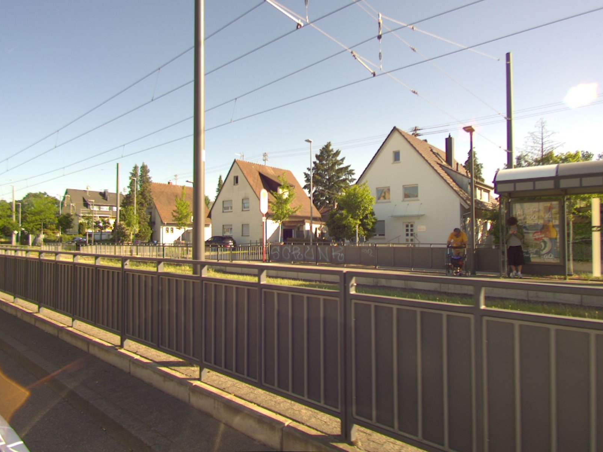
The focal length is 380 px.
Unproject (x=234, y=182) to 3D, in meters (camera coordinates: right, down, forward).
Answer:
(-7.49, -4.69, 41.68)

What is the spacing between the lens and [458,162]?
38760 mm

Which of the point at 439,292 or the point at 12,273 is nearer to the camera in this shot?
the point at 12,273

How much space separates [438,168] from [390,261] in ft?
54.6

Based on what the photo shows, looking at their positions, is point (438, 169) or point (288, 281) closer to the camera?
point (288, 281)

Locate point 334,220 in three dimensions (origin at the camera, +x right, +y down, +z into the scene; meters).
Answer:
(3.87, -0.60, 45.44)

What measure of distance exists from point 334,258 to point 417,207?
14910 mm

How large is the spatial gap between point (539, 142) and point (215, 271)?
25145 mm

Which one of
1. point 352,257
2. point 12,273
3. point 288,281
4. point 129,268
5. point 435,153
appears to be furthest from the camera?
point 435,153

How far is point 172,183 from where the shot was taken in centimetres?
5796

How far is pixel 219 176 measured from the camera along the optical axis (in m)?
77.3

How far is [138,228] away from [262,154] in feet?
64.0

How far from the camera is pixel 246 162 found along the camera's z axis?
42.6m

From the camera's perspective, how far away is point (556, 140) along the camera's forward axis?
2708 centimetres

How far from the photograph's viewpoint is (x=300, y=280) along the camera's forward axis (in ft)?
39.2

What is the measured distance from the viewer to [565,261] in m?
11.0

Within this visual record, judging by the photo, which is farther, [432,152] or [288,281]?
[432,152]

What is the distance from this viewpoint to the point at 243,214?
40.4 metres

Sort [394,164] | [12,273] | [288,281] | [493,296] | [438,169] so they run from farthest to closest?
[394,164], [438,169], [288,281], [493,296], [12,273]

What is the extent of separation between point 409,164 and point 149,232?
35.9 m

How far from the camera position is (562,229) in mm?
10980

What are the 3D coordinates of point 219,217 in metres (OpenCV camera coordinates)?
(-9.48, -0.93, 42.93)

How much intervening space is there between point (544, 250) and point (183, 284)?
1057 cm
